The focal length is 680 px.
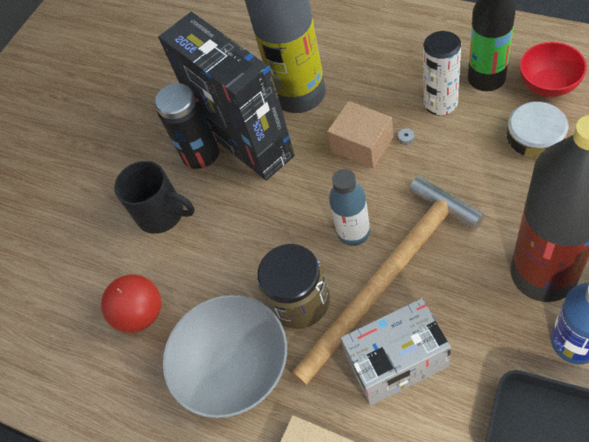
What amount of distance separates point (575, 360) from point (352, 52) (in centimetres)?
61.7

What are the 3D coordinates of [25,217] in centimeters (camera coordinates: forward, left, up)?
(108.5, 42.1, 0.6)

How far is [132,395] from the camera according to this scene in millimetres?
905

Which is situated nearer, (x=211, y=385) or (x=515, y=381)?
(x=515, y=381)

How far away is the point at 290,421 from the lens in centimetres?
83.0

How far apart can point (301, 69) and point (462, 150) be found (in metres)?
0.271

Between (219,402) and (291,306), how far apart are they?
15.6 cm

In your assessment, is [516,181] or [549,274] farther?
[516,181]

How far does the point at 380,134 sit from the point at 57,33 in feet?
2.243

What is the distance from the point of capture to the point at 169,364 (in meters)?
0.875

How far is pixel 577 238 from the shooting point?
724mm

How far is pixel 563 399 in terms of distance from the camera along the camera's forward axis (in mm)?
804

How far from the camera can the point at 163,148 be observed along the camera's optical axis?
1.110m

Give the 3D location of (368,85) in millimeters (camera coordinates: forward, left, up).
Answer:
(1107, -121, 222)

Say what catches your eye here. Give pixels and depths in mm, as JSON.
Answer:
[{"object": "gear", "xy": [406, 137], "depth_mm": 1030}, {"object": "box", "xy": [360, 134], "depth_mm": 995}]

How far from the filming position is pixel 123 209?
106.2cm

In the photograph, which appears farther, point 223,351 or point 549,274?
point 223,351

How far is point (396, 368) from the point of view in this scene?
0.785 m
